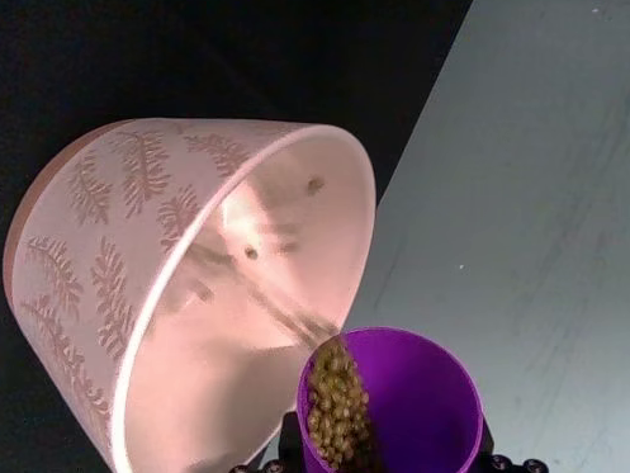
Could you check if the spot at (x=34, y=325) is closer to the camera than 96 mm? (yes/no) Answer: no
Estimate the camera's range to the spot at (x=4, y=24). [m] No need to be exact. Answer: 0.14
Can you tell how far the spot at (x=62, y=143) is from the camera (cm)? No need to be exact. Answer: 17
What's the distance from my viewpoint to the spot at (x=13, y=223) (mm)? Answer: 164
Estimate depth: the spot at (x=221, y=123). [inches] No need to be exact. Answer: 6
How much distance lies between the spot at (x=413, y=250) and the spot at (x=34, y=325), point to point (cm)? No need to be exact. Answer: 61
